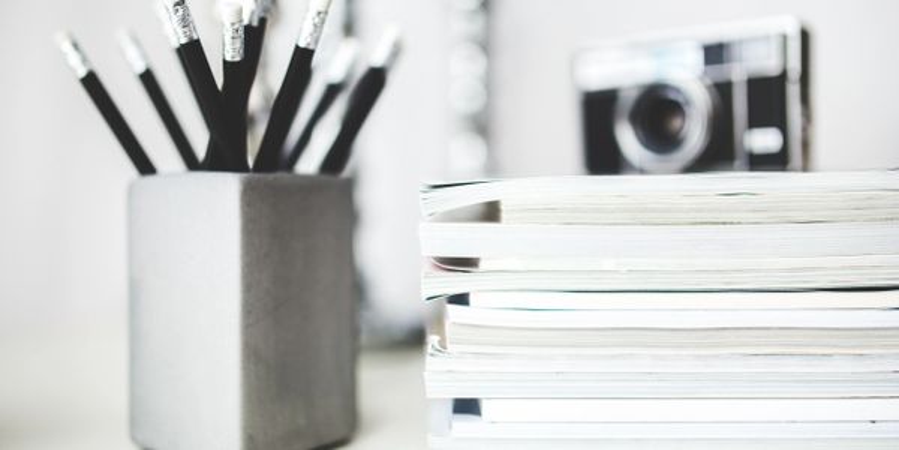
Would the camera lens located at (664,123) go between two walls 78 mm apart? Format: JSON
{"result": true}
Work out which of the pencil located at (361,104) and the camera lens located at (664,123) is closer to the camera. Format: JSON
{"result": "pencil"}
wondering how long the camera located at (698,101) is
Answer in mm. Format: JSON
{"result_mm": 106}
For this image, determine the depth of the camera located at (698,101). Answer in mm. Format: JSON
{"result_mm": 603}
